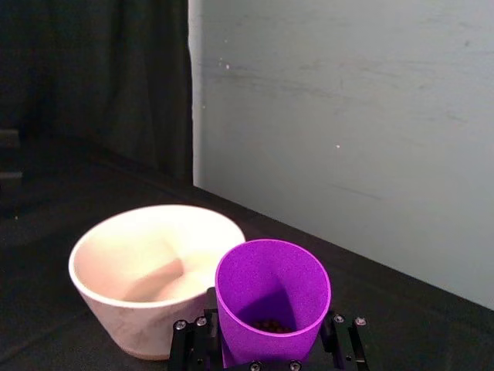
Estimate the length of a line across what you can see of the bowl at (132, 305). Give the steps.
Actual size: about 12.8 cm
Edges: (101, 323), (205, 209)
Size in pixels = sqrt((205 - 101)^2 + (323 - 209)^2) = 154 px
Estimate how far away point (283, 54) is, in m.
0.687
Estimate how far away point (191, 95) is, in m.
0.886
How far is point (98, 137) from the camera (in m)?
0.787
